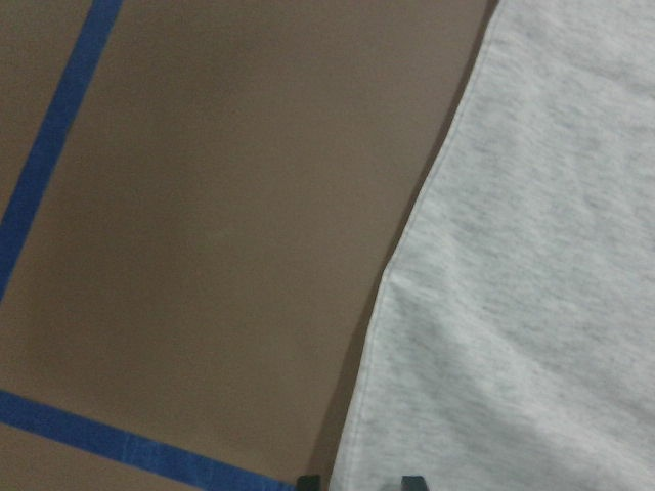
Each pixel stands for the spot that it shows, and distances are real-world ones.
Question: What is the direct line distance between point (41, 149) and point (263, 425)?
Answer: My estimate is 12.1 cm.

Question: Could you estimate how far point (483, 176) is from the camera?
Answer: 16.9 cm, roughly.

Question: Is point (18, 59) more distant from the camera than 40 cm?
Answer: No.

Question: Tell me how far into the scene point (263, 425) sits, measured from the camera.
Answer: 15.8 cm or so.

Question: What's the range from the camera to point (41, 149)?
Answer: About 16.4 cm.

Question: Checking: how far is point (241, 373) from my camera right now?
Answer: Its depth is about 16.0 cm.

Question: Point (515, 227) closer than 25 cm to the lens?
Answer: Yes.

